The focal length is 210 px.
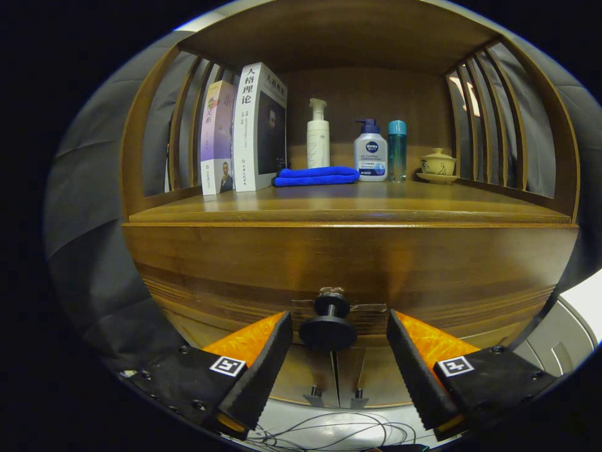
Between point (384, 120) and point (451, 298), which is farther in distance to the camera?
point (384, 120)

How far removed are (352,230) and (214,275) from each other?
0.431 feet

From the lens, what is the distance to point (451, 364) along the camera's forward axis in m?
0.05

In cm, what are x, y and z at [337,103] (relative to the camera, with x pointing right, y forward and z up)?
(6.7, 40.4, 33.5)

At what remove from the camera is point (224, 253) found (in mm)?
162

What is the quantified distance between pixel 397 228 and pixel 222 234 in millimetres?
129

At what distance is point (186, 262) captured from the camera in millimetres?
179

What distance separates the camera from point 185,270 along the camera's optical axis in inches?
7.27

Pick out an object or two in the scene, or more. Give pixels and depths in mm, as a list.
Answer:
- white pump bottle (318, 135): 350 mm
- countertop (346, 208): 139 mm
- blue pump cap (369, 128): 317 mm
- slim teal bottle (397, 149): 326 mm
- saucer (437, 178): 318 mm
- folded blue cloth (316, 177): 310 mm

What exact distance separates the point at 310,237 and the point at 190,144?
1.079 ft

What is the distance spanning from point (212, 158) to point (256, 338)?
293 millimetres

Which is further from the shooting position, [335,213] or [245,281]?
[245,281]

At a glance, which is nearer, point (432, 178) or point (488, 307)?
point (488, 307)

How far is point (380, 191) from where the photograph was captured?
223 millimetres

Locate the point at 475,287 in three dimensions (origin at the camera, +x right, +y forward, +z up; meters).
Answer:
(0.140, 0.117, -0.059)

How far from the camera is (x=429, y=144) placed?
37.7cm

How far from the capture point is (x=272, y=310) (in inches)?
6.63

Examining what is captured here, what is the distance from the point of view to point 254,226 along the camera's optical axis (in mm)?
146
